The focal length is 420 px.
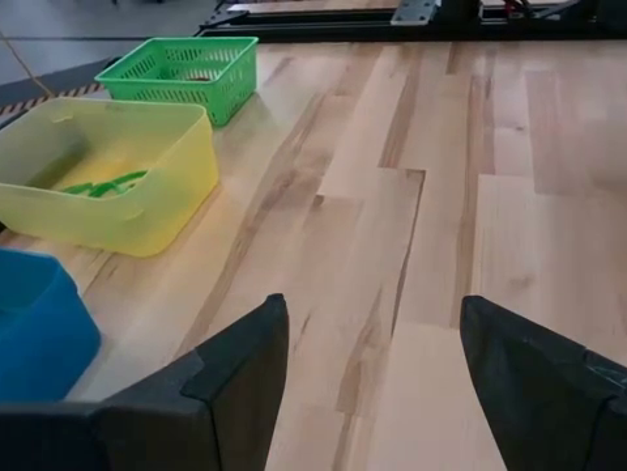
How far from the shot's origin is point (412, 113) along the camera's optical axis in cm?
43.2

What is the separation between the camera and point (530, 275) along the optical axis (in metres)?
0.269

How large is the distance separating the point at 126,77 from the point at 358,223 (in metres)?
0.348

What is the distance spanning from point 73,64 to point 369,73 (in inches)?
131.72

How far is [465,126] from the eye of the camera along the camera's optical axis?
0.400 metres

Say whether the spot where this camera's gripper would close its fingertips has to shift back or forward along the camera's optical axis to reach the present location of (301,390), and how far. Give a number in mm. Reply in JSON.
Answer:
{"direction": "forward", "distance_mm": 132}

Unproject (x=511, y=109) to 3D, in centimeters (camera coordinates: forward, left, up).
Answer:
(40.9, -19.7, 12.5)

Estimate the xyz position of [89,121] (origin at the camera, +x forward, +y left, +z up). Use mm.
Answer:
(423, 217, 111)

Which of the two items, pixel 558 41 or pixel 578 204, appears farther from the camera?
pixel 558 41

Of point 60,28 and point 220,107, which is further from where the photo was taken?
point 60,28

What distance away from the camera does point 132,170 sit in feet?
1.406

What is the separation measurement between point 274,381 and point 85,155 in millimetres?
437

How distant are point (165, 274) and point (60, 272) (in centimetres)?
8.7

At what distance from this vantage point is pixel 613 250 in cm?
27.2

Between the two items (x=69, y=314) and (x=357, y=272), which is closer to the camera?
(x=69, y=314)

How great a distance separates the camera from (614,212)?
295 millimetres

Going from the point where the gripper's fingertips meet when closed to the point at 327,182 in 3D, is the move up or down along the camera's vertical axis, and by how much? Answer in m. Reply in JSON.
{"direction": "up", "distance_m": 0.066}

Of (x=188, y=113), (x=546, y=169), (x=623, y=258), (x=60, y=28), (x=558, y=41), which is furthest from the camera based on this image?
(x=60, y=28)

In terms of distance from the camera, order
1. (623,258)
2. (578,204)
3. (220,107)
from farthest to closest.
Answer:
(220,107)
(578,204)
(623,258)

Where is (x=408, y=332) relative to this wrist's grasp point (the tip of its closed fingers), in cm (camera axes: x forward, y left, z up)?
(14.6, -4.1, -3.9)

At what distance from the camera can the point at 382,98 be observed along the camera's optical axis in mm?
461

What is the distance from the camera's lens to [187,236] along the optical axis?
349 millimetres

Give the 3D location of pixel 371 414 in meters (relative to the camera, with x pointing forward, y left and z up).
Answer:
(0.224, -0.031, -0.095)

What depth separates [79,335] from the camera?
26.4cm

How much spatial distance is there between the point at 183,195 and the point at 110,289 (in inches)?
3.52

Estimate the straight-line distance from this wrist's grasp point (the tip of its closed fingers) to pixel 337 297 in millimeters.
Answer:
174

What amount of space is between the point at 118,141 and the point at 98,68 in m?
3.104
